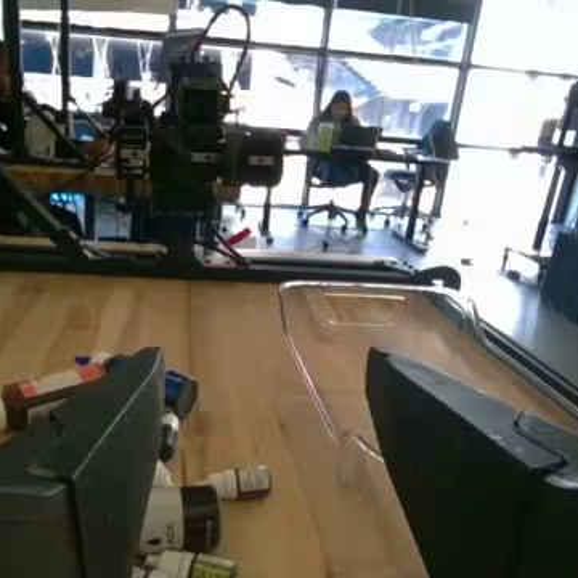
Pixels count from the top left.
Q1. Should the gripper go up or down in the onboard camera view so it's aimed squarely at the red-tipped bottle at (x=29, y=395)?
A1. down

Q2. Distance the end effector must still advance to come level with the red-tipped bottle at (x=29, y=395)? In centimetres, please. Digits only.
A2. 23.9

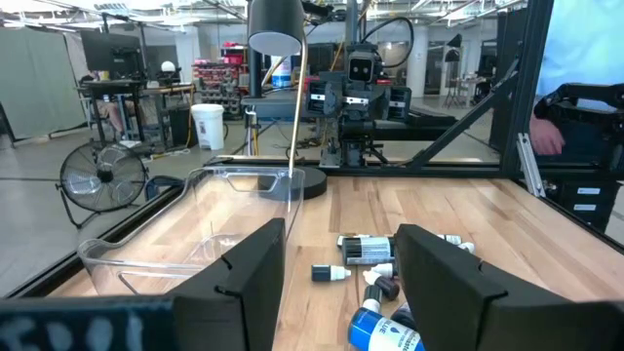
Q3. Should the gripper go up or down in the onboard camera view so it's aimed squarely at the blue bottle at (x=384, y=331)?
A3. down

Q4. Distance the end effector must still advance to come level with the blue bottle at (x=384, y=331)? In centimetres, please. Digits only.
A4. 10.7

